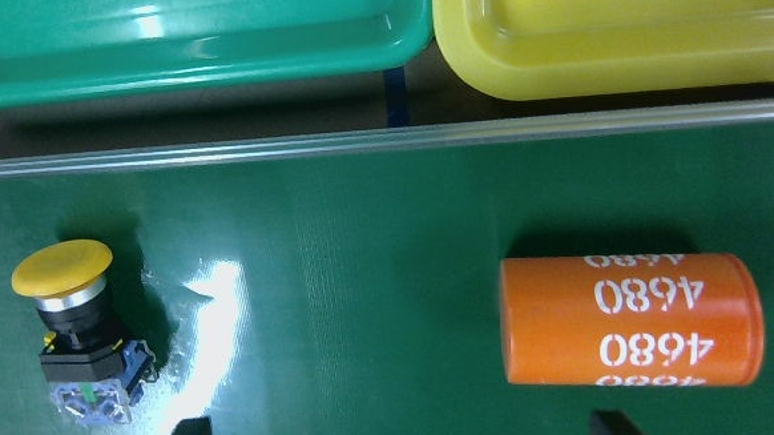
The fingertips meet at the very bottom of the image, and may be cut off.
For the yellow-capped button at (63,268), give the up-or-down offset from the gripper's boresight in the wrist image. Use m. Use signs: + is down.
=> -0.023
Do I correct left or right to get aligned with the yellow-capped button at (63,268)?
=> left
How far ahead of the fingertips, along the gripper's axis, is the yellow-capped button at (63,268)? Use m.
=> 0.090
